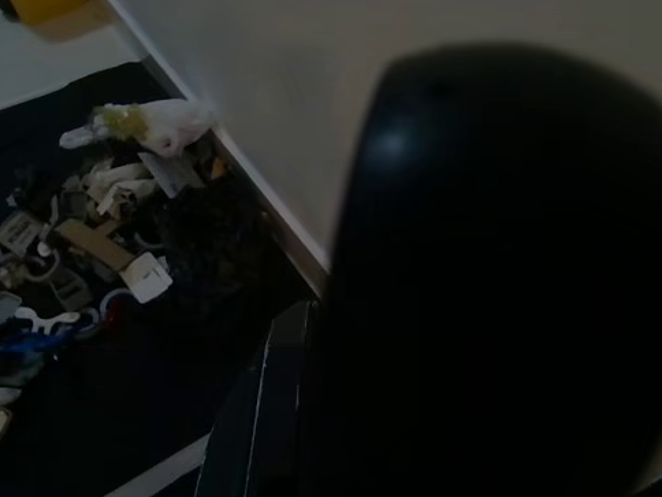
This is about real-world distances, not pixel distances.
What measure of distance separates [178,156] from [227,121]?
4.35 inches

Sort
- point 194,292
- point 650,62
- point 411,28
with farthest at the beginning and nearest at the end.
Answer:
point 194,292, point 411,28, point 650,62

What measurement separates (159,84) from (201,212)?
467 millimetres

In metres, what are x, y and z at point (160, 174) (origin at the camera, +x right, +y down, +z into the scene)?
(-0.289, -0.125, 0.926)

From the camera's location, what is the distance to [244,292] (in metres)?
0.84

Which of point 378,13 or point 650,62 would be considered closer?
point 650,62

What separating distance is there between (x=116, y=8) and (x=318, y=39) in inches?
36.17

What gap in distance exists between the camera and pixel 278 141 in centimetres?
77.9

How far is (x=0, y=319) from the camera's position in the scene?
2.822 ft

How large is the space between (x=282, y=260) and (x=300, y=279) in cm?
4.6

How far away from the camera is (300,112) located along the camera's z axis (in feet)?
2.16

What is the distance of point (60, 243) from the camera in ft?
3.02

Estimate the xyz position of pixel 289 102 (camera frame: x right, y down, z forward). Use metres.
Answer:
(-0.053, -0.181, 0.674)

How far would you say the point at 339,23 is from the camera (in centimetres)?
49.1

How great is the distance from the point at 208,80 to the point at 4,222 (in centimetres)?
45.1

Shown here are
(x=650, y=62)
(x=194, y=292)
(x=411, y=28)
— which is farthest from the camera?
(x=194, y=292)

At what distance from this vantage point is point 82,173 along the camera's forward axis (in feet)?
3.32

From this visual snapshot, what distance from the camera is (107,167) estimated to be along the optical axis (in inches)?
38.03

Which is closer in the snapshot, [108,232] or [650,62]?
[650,62]

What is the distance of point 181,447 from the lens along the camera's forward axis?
75.5 centimetres

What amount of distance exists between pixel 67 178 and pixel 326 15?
0.73 metres

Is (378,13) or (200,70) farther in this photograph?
(200,70)

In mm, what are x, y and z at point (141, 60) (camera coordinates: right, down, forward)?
(-442, -436, 1255)
